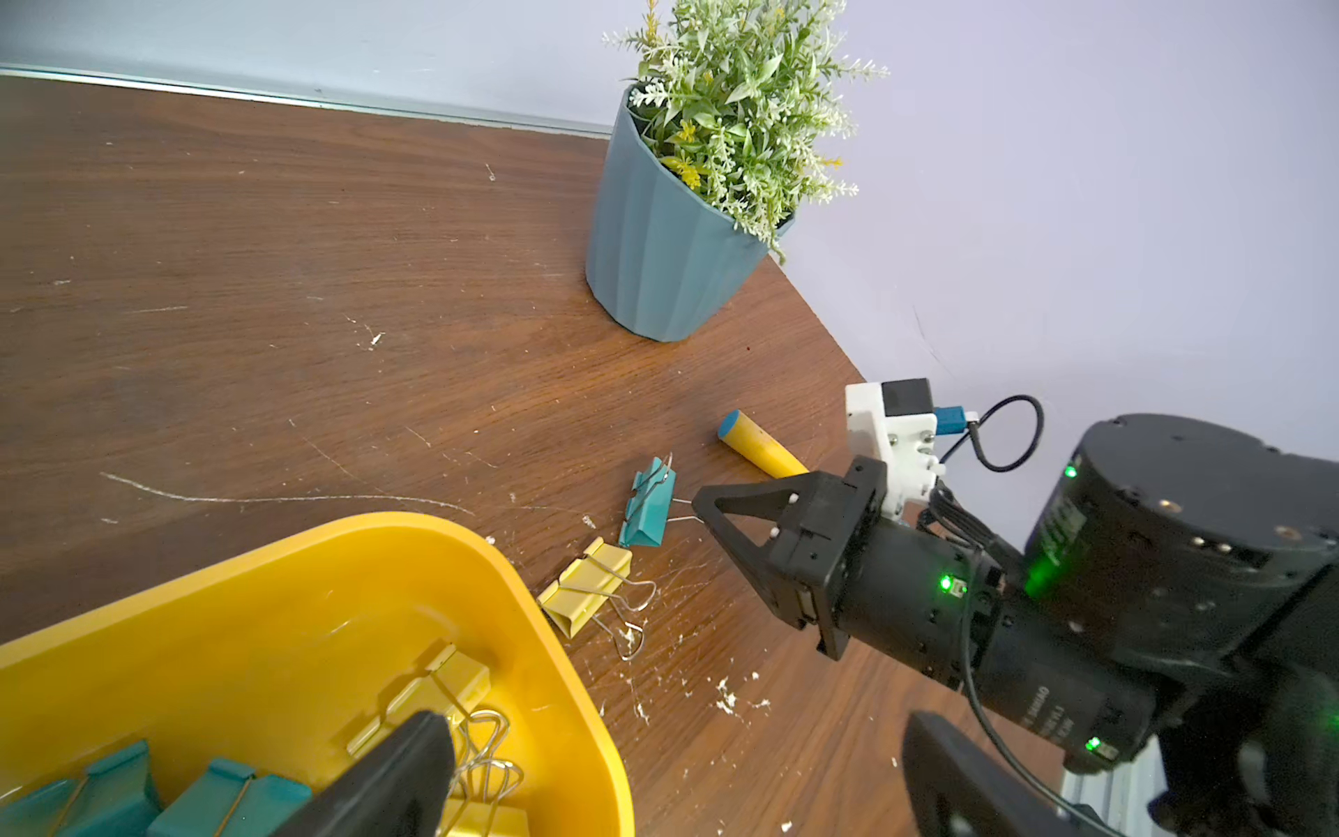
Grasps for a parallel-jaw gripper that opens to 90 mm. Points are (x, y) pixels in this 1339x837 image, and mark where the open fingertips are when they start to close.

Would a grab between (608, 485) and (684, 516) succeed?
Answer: Yes

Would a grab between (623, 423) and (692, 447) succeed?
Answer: No

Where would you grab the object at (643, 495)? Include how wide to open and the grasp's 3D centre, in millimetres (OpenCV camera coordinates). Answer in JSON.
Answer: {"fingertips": [[616, 488], [679, 509]], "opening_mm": 46, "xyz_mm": [-15, 28, 310]}

